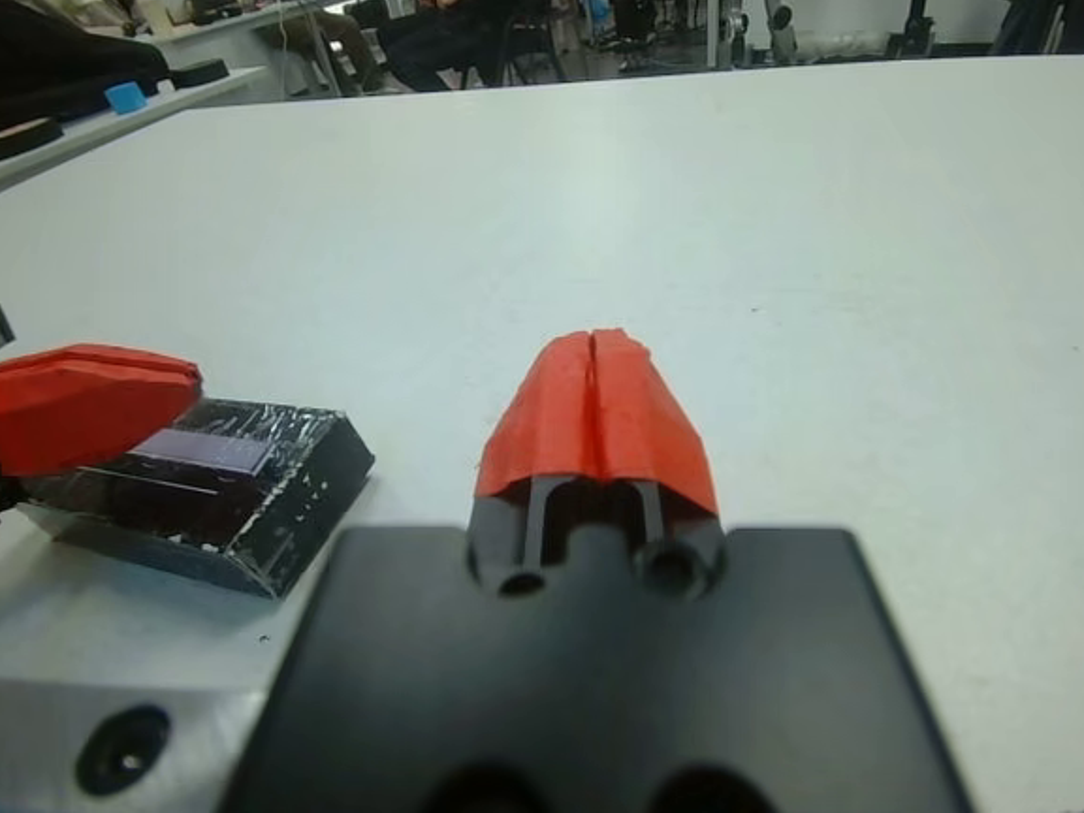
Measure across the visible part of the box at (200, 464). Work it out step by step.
True size ≈ 5.9 cm
Endpoints: (174, 572), (216, 402)
Size in the image = √((216 - 174)² + (572 - 402)²) = 175 px
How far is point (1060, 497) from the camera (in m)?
0.154
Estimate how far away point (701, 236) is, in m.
0.307
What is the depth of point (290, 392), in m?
0.245
